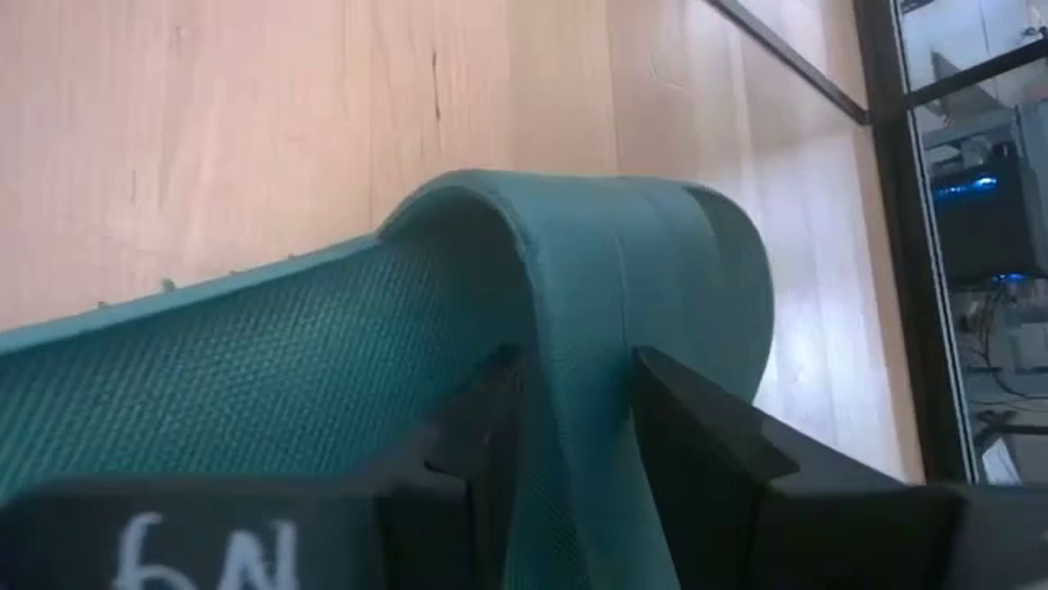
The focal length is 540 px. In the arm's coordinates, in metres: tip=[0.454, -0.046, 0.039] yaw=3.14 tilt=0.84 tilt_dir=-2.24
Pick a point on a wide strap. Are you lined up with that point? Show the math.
Wide strap: at (631, 279)
Where the gripper would land if it went straight down: (577, 381)
Gap right in the image ≈ 0.005 m
Gap up in the image ≈ 0.020 m
Image right, in the arm's axes = (cos(yaw), sin(yaw)) = (cos(3.14), sin(3.14)) = (-1.000, 0.002)
Image up, in the arm's axes = (-sin(yaw), cos(yaw)) = (-0.002, -1.000)
Move = gap right × image right + gap up × image up = 0.005 × (-1.000, 0.002) + 0.020 × (-0.002, -1.000) = (-0.005, -0.020) m
Goal = tip + move = (0.454, -0.046) + (-0.005, -0.020) = (0.449, -0.066) m
Length of the move = √((-0.005)² + (-0.020)²) = 0.021 m
Lined up (within 0.02 m)? 0.021 ≥ 0.02, so no
